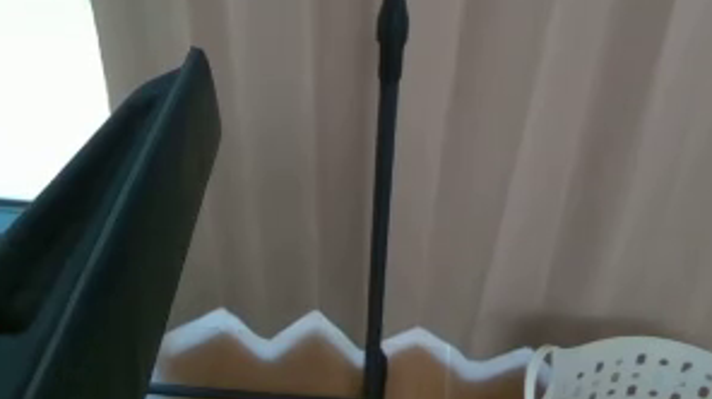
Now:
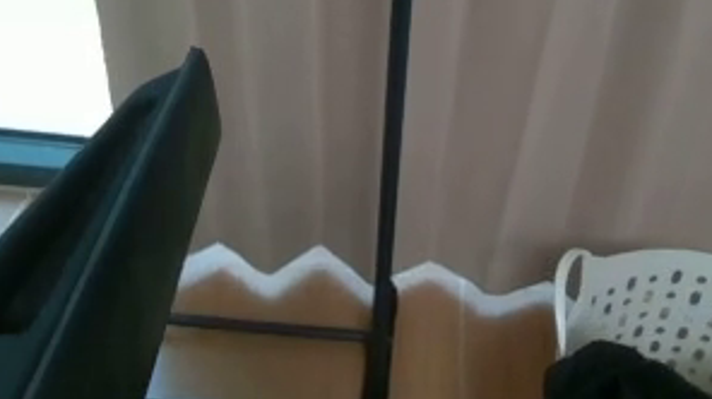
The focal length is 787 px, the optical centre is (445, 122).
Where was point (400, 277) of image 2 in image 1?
[389, 343]
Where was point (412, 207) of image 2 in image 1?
[399, 282]
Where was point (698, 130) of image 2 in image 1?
[668, 222]
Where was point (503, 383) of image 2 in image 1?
out of view
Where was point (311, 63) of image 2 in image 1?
[300, 163]
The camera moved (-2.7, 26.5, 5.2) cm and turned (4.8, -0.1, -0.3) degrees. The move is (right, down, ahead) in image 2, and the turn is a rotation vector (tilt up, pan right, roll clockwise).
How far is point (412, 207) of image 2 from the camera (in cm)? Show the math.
Same point in image 1: (399, 282)
Lens distortion: small
With the camera's turn undone = (399, 282) rotated by (-4.8, 0.1, 0.3) degrees = (398, 352)
Parallax in y = 352 − 207 = 145 px
Pixels from centre = 352 − 122 = 230 px
Depth = (focal length × move down − pixels from centre × move ahead) ÷ parallax = (787 × 26.5 − 230 × 5.2) ÷ 145 = (20855.5 − 1196) ÷ 145 = 19659.5 ÷ 145 = 135.6 cm
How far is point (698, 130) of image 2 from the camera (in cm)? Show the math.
Same point in image 1: (668, 222)
Lens distortion: small
With the camera's turn undone = (668, 222) rotated by (-4.8, 0.1, 0.3) degrees = (672, 291)
Parallax in y = 291 − 130 = 161 px
Pixels from centre = 291 − 122 = 169 px
Depth = (focal length × move down − pixels from centre × move ahead) ÷ parallax = (787 × 26.5 − 169 × 5.2) ÷ 161 = (20855.5 − 878.8) ÷ 161 = 19976.7 ÷ 161 = 124.1 cm
